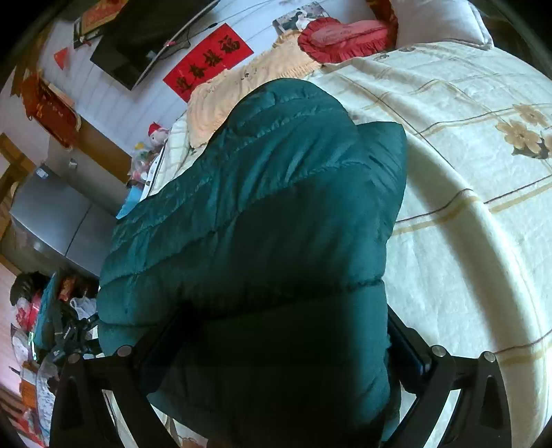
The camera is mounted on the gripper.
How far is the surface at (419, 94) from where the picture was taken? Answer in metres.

0.165

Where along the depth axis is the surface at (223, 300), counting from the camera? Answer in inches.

3.6

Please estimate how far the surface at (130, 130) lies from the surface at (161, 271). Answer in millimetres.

1519

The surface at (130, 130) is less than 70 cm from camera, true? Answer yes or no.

no

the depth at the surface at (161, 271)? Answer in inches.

4.8

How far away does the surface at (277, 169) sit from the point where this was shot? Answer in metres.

0.096

